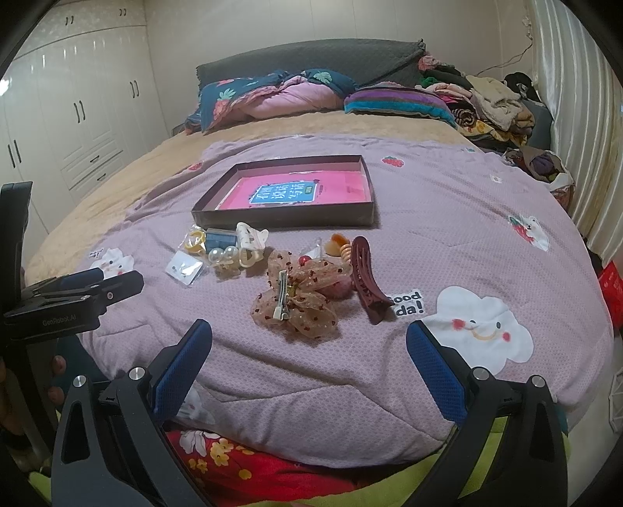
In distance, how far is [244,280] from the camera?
293 mm

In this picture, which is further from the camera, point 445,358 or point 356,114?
point 356,114

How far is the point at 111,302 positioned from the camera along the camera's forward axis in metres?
0.126

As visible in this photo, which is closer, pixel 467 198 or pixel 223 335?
pixel 223 335

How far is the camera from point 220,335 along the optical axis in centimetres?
23.2

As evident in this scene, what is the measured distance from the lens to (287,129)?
0.935 meters

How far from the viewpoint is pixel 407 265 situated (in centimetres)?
28.2

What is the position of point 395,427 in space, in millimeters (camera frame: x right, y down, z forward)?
(81, 160, 171)

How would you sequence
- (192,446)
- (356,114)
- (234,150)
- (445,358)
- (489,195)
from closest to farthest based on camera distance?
(445,358) < (192,446) < (489,195) < (234,150) < (356,114)

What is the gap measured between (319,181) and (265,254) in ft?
0.766

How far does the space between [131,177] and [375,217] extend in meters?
1.116

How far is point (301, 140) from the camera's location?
713 mm

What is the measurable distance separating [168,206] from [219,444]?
1.661 ft

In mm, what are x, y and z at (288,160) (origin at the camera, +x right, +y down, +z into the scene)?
(-49, -221, 523)

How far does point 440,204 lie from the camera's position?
0.377m

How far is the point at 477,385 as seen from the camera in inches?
2.23

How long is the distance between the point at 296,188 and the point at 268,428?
0.408 m

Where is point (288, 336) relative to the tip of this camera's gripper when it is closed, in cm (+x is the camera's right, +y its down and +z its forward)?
(-2.2, 4.4, 10.2)

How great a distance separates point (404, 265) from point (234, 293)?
212 millimetres

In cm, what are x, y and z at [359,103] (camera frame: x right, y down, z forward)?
(27.3, -82.3, 108.2)

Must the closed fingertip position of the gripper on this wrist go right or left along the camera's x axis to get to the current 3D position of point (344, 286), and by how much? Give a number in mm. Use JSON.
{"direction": "right", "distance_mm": 37}

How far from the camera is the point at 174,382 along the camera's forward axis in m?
0.071

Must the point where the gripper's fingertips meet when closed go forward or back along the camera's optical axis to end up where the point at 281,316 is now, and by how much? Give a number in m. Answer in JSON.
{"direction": "forward", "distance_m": 0.083}

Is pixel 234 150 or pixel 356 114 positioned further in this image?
pixel 356 114

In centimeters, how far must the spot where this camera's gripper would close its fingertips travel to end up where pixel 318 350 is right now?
10.3

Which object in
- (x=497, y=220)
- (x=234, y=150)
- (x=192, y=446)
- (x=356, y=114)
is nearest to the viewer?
(x=192, y=446)

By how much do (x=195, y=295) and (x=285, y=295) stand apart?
13.9 cm
